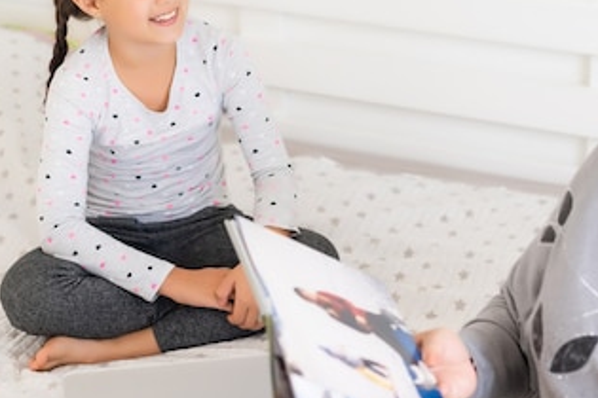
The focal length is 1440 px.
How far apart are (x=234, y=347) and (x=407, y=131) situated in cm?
72

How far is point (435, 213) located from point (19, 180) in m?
0.66

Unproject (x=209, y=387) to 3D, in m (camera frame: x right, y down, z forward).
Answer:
(-0.09, 0.20, 1.52)

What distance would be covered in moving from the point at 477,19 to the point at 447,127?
214mm

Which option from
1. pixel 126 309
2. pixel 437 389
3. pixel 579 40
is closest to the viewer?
pixel 437 389

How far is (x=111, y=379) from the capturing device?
1510mm

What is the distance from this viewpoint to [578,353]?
125 centimetres

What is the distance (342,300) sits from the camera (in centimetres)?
127

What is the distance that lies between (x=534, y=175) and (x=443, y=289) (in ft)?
1.50

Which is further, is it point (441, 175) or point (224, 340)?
point (441, 175)

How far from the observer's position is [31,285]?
1848 millimetres

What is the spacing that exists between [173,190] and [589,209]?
81 centimetres

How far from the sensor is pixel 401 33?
94.4 inches

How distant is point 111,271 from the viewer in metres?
1.85

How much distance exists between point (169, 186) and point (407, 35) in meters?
0.62

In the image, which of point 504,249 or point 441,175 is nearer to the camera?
point 504,249

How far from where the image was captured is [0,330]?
76.0 inches

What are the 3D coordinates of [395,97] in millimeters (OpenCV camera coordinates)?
(163, -171, 2420)

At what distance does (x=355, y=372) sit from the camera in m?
1.16

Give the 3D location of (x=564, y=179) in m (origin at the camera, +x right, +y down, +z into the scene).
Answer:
(0.43, -0.03, 2.36)

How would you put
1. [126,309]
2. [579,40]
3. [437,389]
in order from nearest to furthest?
[437,389], [126,309], [579,40]

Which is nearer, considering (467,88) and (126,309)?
(126,309)

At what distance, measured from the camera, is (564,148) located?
7.70 ft
